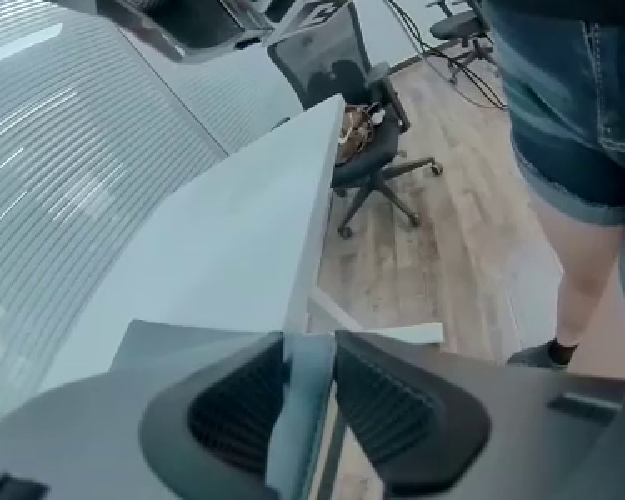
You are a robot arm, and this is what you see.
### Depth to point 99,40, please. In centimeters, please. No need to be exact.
48 cm

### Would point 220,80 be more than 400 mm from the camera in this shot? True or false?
True

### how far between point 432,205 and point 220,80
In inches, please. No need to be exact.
46 in

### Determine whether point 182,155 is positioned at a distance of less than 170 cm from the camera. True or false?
True

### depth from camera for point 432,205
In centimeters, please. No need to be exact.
112 cm

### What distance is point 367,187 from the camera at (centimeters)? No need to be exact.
123 cm

